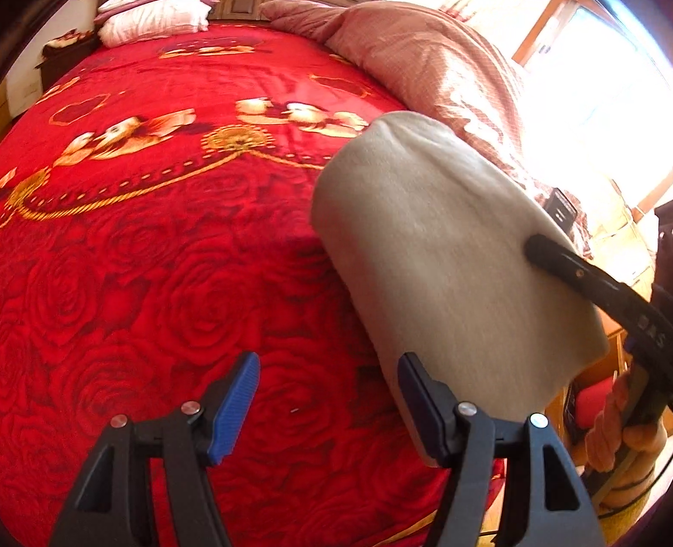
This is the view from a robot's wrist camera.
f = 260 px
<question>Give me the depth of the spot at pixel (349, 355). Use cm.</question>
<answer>around 18 centimeters</answer>
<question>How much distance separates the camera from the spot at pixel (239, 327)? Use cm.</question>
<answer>around 16 centimeters</answer>
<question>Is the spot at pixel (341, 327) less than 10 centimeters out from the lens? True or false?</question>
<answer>false</answer>
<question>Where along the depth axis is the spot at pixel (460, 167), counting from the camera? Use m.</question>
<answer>around 0.15 meters</answer>
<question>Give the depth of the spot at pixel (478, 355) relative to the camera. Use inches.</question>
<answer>around 4 inches</answer>
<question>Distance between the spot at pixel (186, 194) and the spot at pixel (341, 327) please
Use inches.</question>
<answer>around 7 inches</answer>
